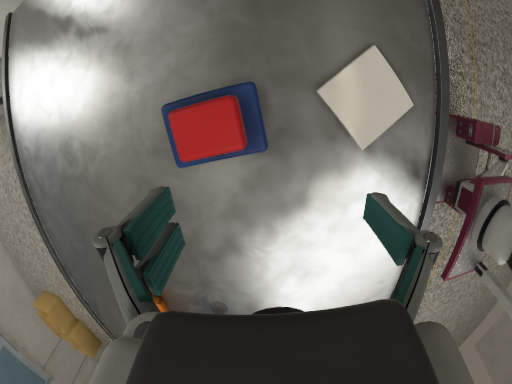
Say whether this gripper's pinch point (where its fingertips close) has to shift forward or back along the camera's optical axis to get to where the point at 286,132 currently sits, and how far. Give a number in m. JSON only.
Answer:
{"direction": "forward", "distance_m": 0.190}

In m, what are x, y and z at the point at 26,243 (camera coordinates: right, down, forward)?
(-3.145, 0.706, 1.758)

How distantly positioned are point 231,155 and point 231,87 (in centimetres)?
9.4

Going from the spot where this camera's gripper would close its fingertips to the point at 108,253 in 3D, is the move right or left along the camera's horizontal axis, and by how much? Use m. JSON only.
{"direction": "left", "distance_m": 0.069}

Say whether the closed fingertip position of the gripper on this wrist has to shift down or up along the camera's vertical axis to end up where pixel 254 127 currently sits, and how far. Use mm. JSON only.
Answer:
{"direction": "up", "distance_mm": 98}

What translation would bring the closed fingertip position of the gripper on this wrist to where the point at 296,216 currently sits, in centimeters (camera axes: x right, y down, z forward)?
(6.2, 3.0, 24.7)

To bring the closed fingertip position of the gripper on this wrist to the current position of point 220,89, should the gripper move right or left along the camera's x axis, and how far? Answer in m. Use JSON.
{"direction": "left", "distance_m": 0.056}

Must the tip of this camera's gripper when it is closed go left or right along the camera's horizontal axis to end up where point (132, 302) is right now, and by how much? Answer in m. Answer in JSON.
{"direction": "left", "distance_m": 0.045}

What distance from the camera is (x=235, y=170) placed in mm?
351

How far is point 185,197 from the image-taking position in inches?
14.74

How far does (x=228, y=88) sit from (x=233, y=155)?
93mm

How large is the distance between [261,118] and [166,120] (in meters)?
0.134

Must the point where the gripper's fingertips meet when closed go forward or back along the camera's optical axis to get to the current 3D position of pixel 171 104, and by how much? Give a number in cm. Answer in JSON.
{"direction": "forward", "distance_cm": 14.2}

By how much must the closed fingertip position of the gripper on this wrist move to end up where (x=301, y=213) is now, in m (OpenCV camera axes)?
(0.070, 0.025, 0.244)

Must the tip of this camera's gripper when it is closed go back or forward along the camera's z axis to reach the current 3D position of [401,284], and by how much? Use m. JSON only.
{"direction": "back", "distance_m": 0.072}

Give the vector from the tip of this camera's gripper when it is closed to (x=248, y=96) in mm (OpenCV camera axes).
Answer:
(-19, -137, 135)

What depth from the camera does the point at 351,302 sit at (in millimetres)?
474

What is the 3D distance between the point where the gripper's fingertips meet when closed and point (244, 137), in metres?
0.154

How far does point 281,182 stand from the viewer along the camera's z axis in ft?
1.165

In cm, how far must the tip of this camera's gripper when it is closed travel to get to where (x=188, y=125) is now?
17.7
